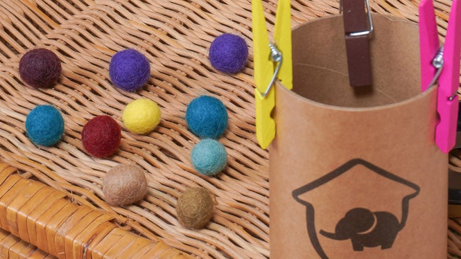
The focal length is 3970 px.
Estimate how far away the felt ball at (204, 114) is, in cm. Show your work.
Endpoints: (206, 95), (206, 138)
True span ≈ 2.1 cm
Span in pixels = 138 − 95 = 43 px
Depth = focal length × true span / span in pixels = 3970 × 2.1 / 43 = 193.9 cm
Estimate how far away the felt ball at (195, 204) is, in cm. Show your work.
Endpoints: (197, 185), (197, 229)
True span ≈ 2.1 cm
Span in pixels = 229 − 185 = 44 px
Depth = focal length × true span / span in pixels = 3970 × 2.1 / 44 = 189.5 cm
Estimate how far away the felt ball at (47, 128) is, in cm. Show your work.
Endpoints: (44, 104), (44, 146)
True span ≈ 2.1 cm
Span in pixels = 146 − 104 = 42 px
Depth = focal length × true span / span in pixels = 3970 × 2.1 / 42 = 198.5 cm
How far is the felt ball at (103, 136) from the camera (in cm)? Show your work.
Endpoints: (101, 114), (101, 159)
True span ≈ 2.2 cm
Span in pixels = 159 − 114 = 45 px
Depth = focal length × true span / span in pixels = 3970 × 2.2 / 45 = 194.1 cm
